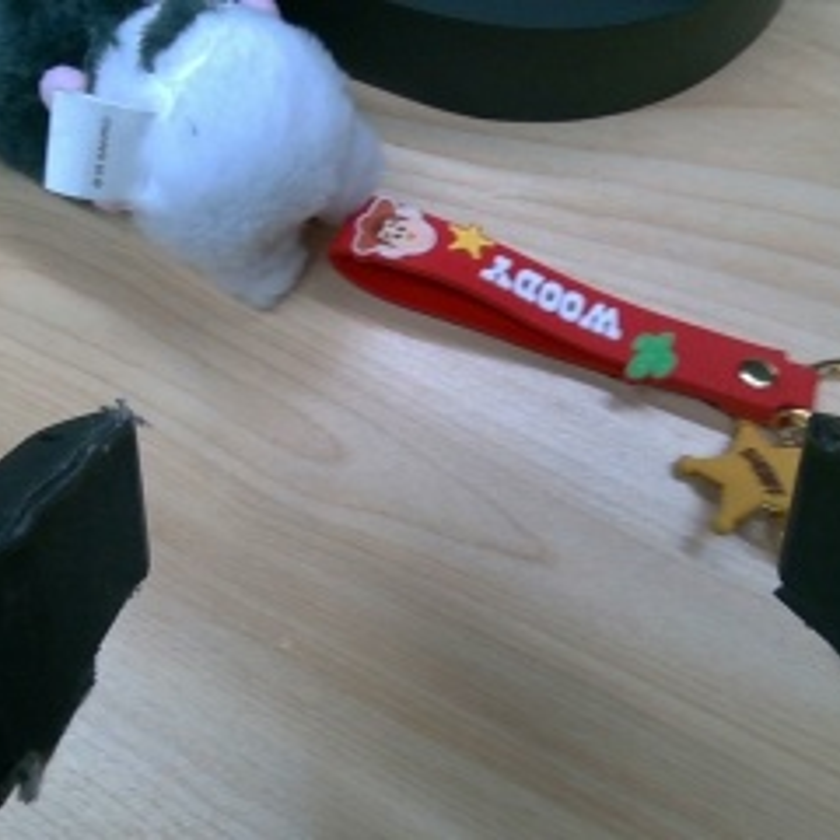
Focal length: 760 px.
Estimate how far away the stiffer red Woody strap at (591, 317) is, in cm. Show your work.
Actual size ~ 10.6 cm
Edge pixels: (340, 232), (814, 394)
Apparent size = sqrt((814 - 340)**2 + (394 - 232)**2) = 501 px
Depth = focal length * actual size / apparent size = 760 * 10.6 / 501 = 16.1 cm
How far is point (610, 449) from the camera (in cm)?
16.5
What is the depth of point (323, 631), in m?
0.154
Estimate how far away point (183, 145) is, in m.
0.137
